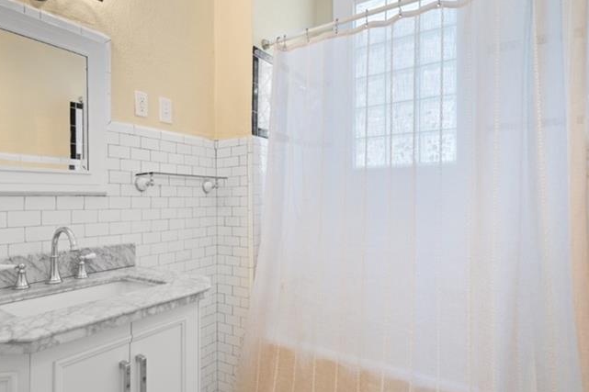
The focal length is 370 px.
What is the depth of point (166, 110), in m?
1.744
